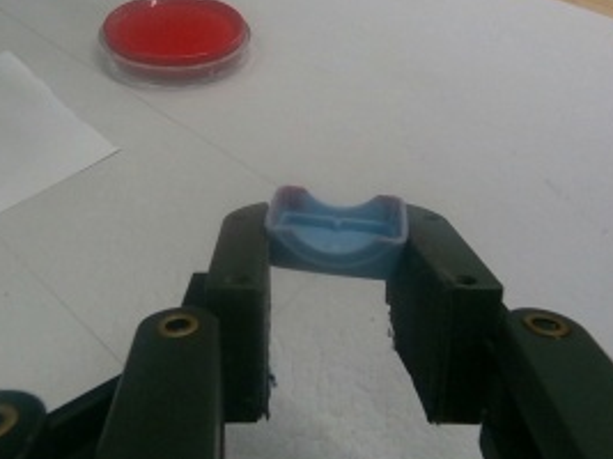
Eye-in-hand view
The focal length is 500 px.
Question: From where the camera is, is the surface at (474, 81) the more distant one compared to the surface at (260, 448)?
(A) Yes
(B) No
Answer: (A)

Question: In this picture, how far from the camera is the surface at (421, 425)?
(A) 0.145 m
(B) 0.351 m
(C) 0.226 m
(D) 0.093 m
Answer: (A)

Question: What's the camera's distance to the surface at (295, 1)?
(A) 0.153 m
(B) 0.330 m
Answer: (B)

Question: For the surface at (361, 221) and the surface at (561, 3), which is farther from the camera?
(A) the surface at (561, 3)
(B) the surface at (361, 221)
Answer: (A)

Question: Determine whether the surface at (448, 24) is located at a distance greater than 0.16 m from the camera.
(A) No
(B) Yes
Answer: (B)

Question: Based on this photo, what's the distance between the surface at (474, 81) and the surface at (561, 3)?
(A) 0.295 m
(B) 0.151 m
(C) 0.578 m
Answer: (B)

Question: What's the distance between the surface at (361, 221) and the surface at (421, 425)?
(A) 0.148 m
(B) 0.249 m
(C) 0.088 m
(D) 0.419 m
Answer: (C)

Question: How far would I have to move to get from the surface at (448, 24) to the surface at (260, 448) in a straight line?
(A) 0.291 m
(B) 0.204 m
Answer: (A)

